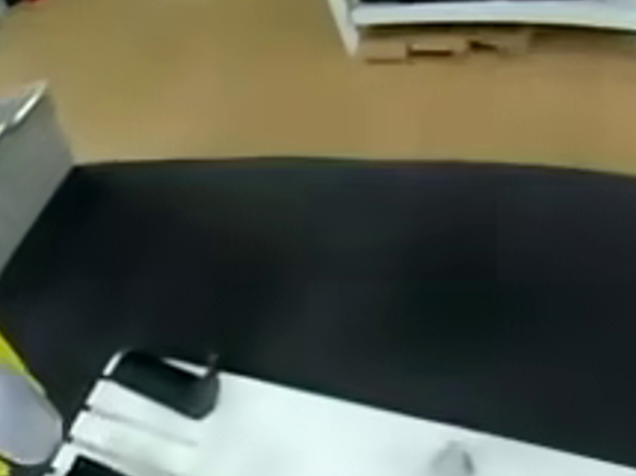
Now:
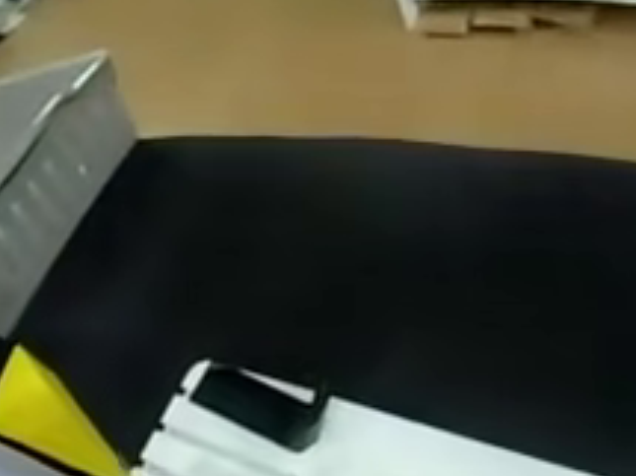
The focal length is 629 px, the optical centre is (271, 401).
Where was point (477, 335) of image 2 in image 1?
[356, 316]
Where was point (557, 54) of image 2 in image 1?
[493, 75]
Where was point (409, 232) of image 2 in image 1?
[303, 234]
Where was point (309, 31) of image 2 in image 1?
[252, 59]
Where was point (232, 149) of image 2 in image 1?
[156, 170]
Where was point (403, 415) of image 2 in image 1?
[293, 386]
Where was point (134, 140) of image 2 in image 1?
[70, 166]
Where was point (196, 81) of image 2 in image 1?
[143, 111]
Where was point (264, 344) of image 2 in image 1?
[179, 335]
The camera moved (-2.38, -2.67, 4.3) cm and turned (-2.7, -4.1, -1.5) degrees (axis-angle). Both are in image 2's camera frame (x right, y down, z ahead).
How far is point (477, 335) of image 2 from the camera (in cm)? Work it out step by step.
In image 1: (356, 316)
Lens distortion: too large to triangulate
Depth by eye ≈ 26.3 cm
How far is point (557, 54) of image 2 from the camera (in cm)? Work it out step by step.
In image 1: (493, 75)
Lens distortion: too large to triangulate
Depth by eye ≈ 141.1 cm
